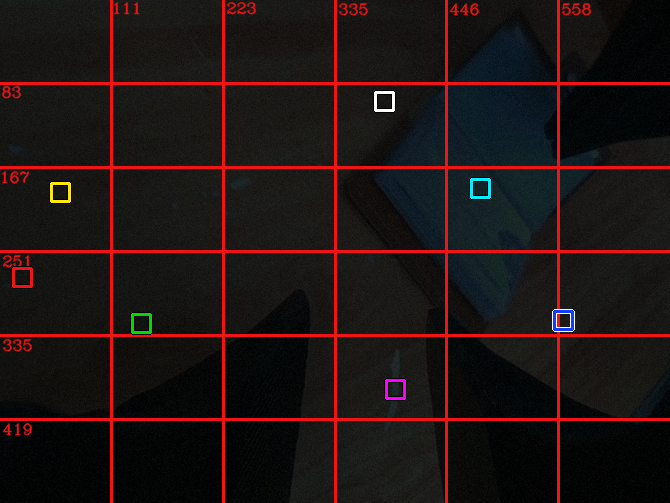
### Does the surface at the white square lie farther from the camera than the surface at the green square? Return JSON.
{"value": true}

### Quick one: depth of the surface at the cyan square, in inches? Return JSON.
{"value_in": 10.1}

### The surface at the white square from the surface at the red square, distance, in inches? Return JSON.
{"value_in": 6.6}

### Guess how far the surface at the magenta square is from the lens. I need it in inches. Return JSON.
{"value_in": 8.8}

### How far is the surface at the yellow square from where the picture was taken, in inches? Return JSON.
{"value_in": 6.4}

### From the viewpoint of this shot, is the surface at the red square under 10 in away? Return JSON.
{"value": true}

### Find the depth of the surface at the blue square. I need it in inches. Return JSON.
{"value_in": 12.1}

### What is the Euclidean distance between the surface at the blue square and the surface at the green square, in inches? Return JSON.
{"value_in": 9.5}

